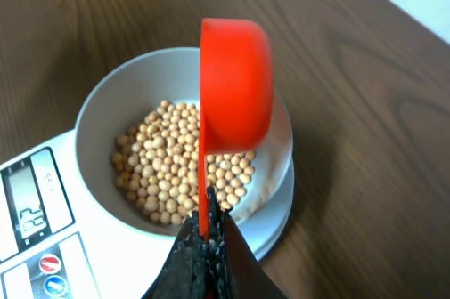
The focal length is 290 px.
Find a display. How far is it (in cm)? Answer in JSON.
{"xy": [21, 187], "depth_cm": 21.3}
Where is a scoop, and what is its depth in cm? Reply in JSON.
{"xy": [235, 68], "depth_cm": 10.5}
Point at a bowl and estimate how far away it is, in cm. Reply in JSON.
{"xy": [156, 77], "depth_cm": 19.7}
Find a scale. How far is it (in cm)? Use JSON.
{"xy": [67, 254], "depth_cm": 18.9}
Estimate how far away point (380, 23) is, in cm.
32.8
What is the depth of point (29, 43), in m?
0.311
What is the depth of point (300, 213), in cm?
22.2
